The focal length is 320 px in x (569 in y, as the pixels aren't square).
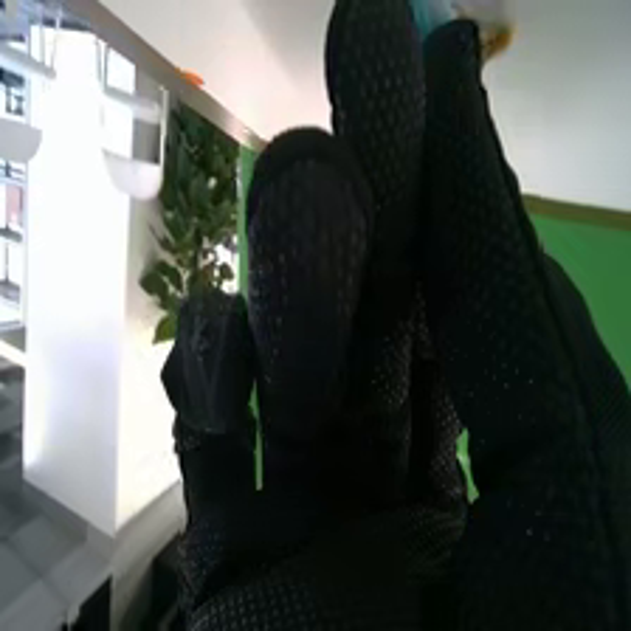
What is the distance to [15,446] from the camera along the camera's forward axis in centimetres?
321.9

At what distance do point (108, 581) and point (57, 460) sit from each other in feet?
2.338

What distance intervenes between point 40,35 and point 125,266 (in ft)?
3.764

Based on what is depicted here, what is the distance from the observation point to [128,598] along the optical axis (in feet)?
8.791

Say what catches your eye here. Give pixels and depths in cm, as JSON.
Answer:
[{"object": "bright white column", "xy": [77, 283], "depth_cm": 246.8}, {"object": "leafy plant", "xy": [198, 212], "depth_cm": 255.5}]

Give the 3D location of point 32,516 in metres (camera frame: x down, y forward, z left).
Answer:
(0.996, 2.743, 2.485)

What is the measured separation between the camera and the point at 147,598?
2858 millimetres

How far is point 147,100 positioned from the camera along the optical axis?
2252mm

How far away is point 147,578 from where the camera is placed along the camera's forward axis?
2.847m

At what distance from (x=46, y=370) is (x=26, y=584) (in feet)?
2.969

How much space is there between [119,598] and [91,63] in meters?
2.385

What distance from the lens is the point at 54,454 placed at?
8.539 feet

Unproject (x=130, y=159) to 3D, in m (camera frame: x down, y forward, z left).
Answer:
(-0.620, 2.259, 1.341)

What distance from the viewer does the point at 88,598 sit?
2.377 meters

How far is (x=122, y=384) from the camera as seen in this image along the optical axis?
2443mm
